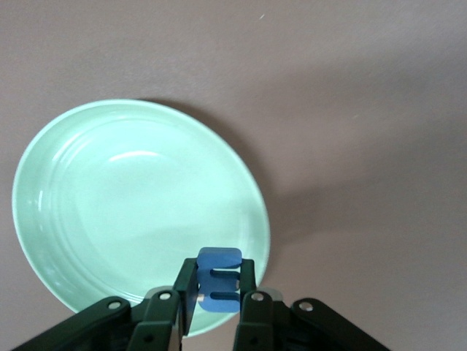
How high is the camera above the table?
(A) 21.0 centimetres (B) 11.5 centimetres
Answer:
(A)
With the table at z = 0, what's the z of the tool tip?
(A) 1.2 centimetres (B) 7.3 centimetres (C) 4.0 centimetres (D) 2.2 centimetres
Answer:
(B)
